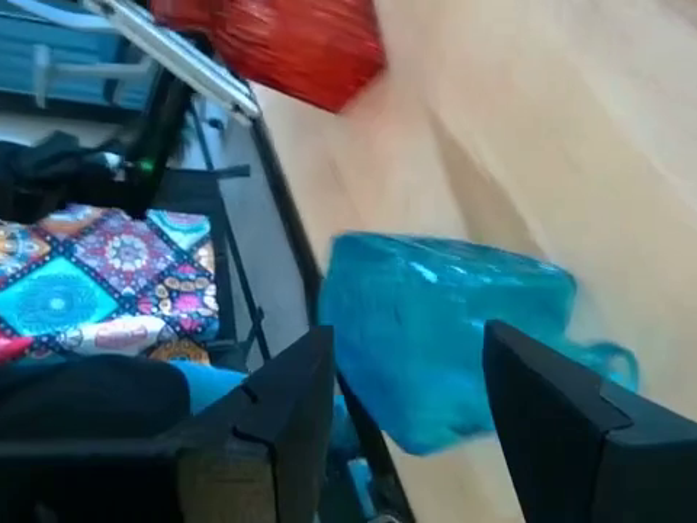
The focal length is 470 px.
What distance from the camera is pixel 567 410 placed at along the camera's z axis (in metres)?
0.067

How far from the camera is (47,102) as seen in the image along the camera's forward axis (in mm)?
2087

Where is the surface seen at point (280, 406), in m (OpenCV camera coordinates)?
(-0.010, 0.021, 0.067)

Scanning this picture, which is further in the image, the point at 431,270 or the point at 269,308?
the point at 269,308

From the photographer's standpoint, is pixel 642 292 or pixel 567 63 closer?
pixel 642 292

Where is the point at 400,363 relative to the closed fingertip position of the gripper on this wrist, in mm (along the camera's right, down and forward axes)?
(3, 16, 50)

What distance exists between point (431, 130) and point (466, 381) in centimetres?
13.1

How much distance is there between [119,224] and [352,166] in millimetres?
1957

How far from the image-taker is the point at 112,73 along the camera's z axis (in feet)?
6.199

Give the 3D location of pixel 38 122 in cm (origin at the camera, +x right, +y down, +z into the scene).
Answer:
(-134.4, -60.2, 207.3)

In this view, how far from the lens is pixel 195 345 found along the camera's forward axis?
6.277 ft

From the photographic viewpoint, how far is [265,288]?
6.563 ft

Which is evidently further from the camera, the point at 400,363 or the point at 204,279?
the point at 204,279

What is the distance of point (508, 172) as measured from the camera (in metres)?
0.198

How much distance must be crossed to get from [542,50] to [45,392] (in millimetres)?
666

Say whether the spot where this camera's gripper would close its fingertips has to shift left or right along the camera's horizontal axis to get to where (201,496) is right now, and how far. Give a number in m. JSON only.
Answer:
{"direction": "left", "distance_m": 0.027}

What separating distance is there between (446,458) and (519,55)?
18.5 cm

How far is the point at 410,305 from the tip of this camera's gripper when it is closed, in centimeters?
5.0

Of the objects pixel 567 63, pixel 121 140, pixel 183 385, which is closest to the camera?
pixel 567 63

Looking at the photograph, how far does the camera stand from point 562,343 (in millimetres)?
171

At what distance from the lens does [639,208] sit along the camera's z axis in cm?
15.8

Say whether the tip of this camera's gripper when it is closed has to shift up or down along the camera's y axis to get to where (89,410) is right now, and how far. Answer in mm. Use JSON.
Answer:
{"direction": "down", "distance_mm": 165}

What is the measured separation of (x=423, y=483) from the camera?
0.772 ft

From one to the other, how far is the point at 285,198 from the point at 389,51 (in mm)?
129

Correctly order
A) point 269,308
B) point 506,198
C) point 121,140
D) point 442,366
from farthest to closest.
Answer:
point 269,308 > point 121,140 > point 506,198 > point 442,366

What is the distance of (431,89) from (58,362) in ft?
2.130

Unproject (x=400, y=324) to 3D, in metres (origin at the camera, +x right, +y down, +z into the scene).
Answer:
(0.018, 0.022, 0.160)
